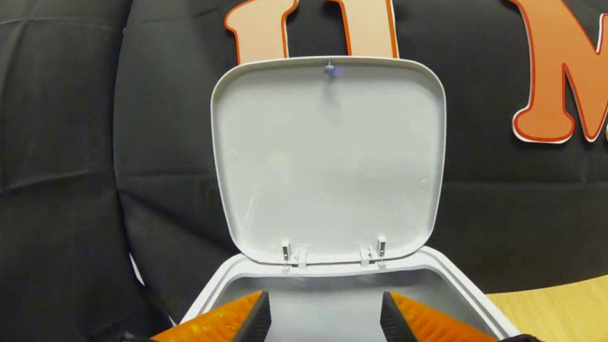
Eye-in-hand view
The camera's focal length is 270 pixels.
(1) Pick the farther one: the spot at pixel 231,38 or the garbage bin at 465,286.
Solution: spot at pixel 231,38
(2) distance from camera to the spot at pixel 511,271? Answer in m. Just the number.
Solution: 0.379
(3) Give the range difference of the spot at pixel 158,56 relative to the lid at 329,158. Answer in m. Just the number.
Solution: 0.263
